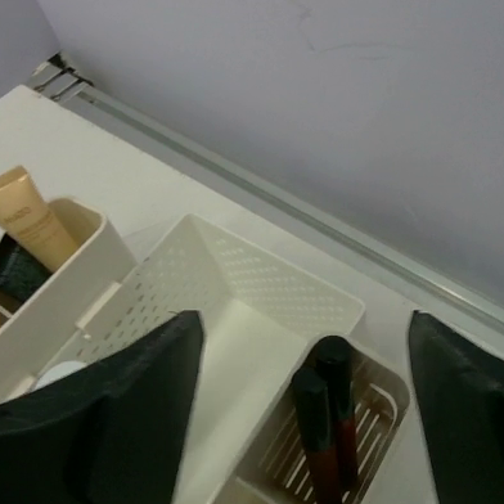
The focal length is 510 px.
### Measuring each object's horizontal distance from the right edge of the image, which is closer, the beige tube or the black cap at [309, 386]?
The black cap.

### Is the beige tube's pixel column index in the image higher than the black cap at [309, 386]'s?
No.

